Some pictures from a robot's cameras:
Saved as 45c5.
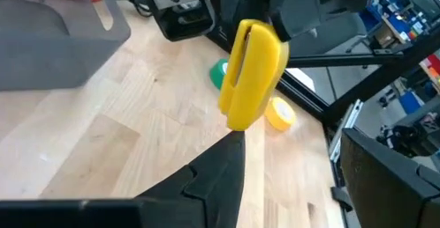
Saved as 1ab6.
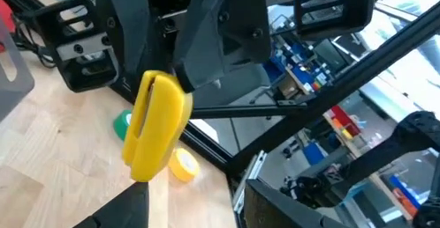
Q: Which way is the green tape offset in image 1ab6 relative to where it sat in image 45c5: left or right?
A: Left
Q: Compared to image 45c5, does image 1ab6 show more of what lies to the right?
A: Yes
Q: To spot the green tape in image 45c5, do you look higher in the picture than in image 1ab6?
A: Yes
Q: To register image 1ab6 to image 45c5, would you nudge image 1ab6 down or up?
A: Up
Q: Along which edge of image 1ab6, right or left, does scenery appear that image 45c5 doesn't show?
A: Right
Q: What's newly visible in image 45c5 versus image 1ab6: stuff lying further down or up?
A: Down
